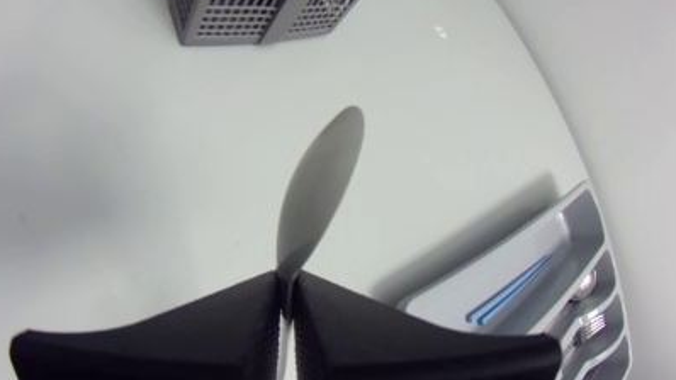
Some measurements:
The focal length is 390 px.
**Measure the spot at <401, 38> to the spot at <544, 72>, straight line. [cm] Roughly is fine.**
37 centimetres

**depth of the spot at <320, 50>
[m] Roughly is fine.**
0.33 metres

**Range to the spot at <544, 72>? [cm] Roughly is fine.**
61 centimetres

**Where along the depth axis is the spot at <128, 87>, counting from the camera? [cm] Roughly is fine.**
23 centimetres

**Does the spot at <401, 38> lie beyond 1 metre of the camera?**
Nope

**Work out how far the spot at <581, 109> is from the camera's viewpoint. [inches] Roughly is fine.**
23 inches

